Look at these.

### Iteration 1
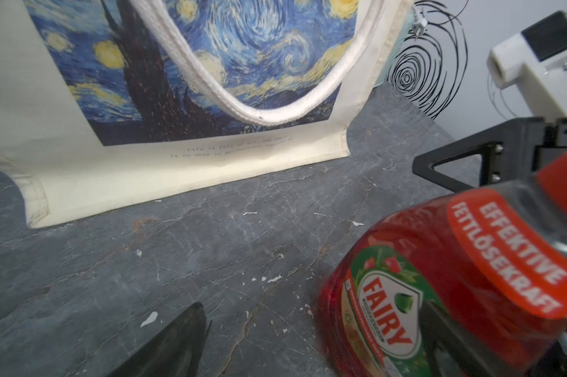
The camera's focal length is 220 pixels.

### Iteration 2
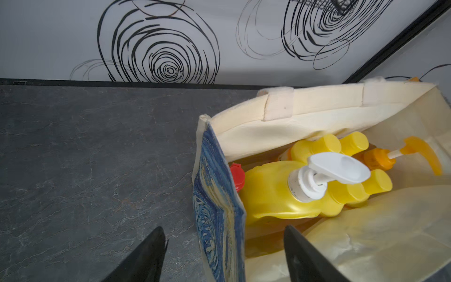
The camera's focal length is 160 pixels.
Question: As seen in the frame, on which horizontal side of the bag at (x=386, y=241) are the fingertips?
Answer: left

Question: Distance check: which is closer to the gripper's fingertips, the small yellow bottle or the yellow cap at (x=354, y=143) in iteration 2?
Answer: the small yellow bottle

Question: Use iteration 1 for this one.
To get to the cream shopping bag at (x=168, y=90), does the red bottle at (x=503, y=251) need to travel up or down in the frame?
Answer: up

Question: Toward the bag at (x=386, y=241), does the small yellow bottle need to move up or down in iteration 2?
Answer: down

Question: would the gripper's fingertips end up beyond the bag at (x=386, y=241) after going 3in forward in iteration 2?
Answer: yes

